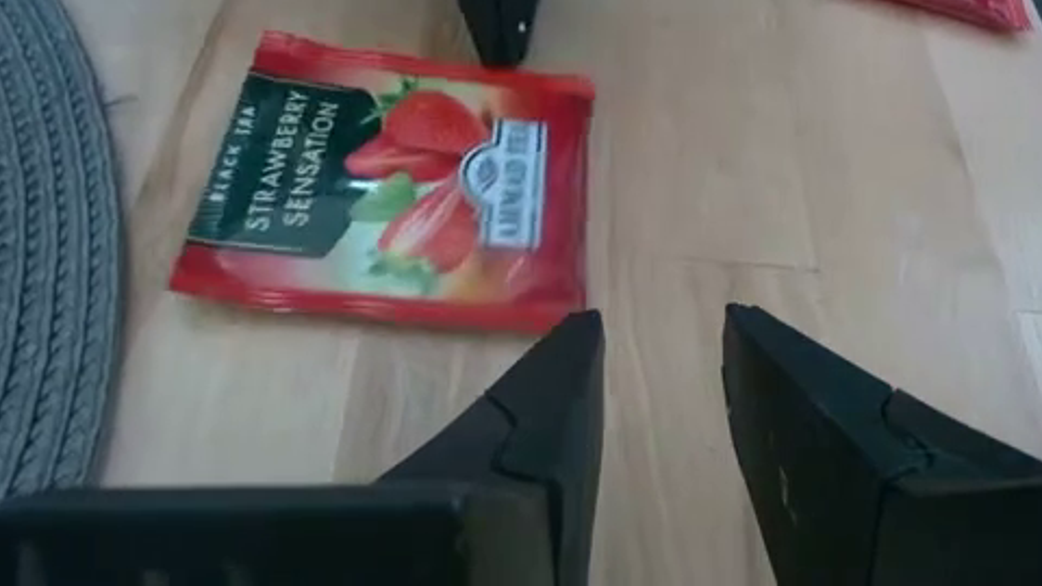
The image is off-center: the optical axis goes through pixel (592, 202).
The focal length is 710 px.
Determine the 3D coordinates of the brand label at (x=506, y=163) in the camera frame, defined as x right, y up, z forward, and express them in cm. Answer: (-1.9, 0.9, 15.5)
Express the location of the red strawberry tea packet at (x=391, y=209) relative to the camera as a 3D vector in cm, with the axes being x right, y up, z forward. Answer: (-4.1, -0.1, 14.4)
